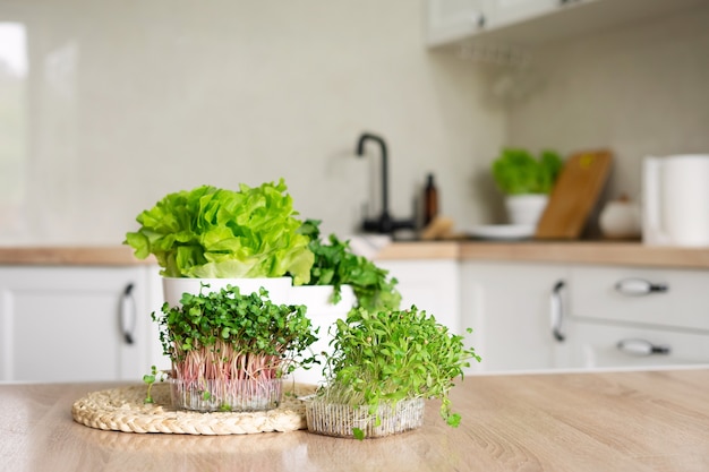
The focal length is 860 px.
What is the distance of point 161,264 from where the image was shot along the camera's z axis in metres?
0.90

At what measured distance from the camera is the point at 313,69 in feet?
10.9

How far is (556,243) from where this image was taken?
2.60 m

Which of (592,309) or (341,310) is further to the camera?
(592,309)

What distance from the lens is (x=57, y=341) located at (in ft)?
8.06

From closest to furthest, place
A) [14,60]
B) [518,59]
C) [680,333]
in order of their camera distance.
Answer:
[680,333]
[14,60]
[518,59]

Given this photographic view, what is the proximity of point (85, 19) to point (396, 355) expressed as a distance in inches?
100

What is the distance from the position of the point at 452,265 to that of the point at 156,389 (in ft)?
6.67

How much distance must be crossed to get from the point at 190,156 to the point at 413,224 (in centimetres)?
90

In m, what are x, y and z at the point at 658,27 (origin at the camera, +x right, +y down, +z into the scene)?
(1.07, -0.74, 3.04)

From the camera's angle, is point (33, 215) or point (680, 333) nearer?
point (680, 333)

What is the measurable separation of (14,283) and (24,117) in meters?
0.68

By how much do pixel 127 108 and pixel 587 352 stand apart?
1.73m

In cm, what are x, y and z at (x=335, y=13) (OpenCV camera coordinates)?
(-7, -87, 336)

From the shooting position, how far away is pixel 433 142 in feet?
11.8

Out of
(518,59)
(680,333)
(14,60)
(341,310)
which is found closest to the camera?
(341,310)

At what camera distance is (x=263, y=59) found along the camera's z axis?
3.22 m

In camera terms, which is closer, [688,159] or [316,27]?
[688,159]

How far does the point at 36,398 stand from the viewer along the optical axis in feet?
3.25

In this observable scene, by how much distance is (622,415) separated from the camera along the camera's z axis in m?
0.87

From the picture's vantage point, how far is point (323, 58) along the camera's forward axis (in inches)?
131

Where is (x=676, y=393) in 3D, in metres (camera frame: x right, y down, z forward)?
(0.37, 0.18, 0.99)

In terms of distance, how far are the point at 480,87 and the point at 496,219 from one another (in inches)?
22.6
